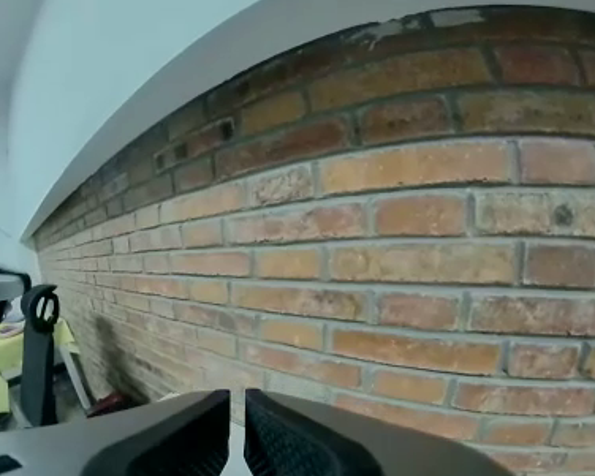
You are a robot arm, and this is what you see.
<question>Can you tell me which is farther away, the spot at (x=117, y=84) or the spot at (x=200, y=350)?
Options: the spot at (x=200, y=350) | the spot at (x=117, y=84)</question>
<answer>the spot at (x=200, y=350)</answer>
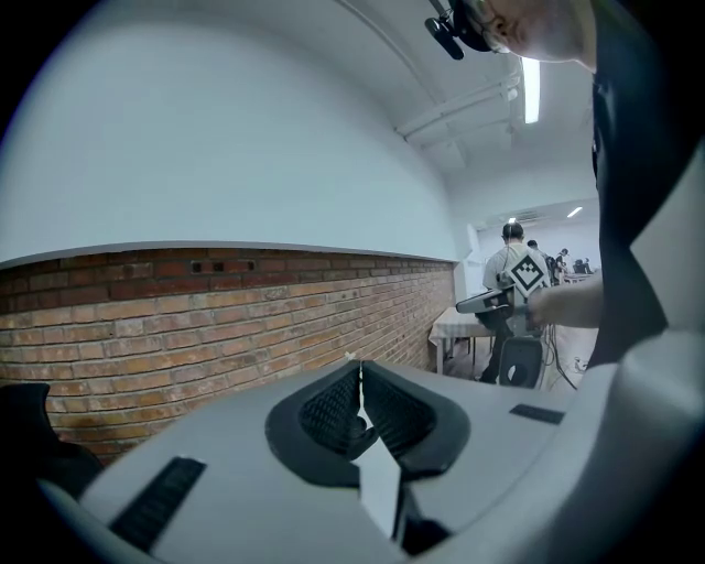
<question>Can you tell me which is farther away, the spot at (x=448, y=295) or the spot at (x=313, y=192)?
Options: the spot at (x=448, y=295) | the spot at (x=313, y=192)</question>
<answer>the spot at (x=448, y=295)</answer>
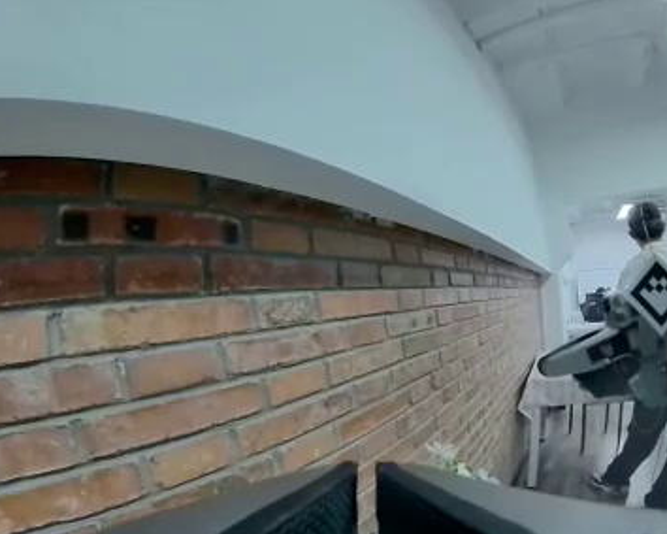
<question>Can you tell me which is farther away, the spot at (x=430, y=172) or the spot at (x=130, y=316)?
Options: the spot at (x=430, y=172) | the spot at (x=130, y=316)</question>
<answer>the spot at (x=430, y=172)</answer>
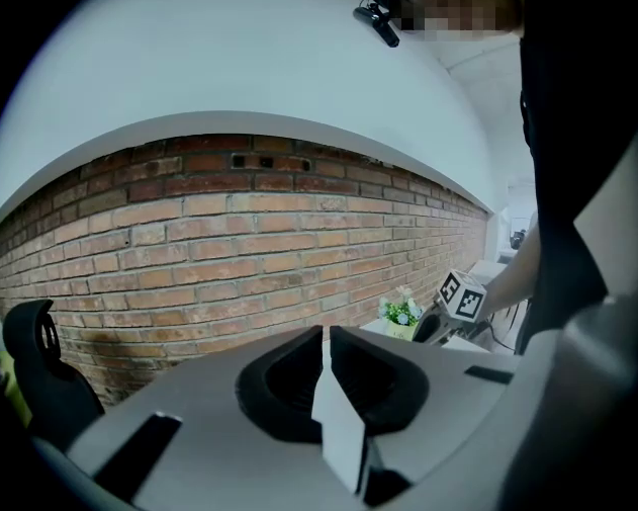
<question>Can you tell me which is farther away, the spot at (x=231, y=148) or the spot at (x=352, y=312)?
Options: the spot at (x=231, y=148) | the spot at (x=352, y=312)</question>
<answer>the spot at (x=352, y=312)</answer>
